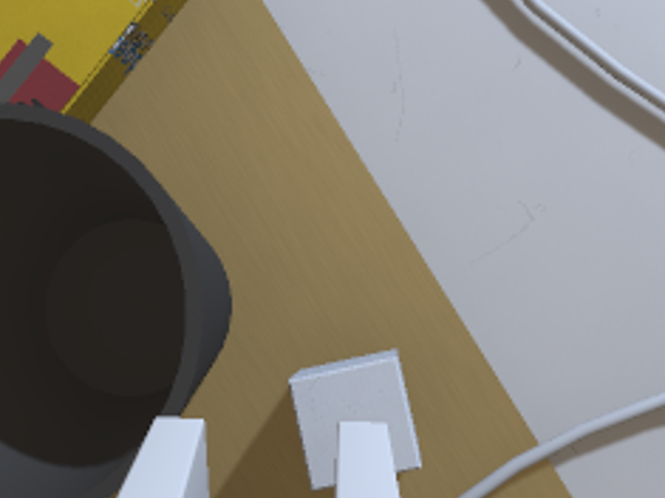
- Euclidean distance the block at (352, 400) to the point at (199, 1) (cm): 12.2
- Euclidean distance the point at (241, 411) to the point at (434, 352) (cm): 5.6
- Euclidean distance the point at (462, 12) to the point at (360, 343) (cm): 9.8
